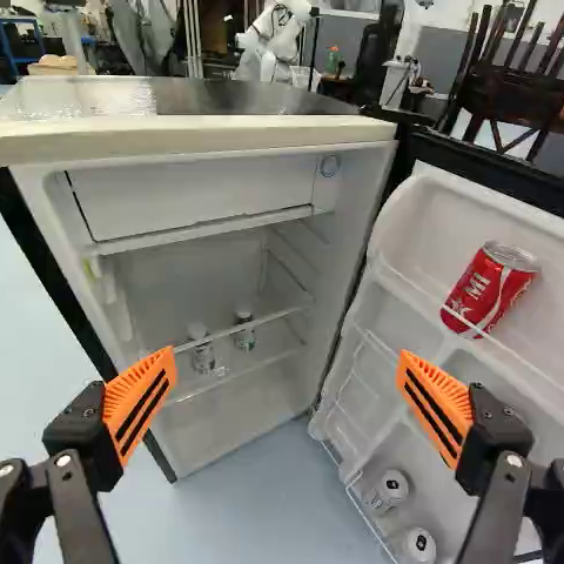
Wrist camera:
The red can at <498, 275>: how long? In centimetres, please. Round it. Approx. 11 centimeters
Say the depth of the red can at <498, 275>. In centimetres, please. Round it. Approx. 28 centimeters
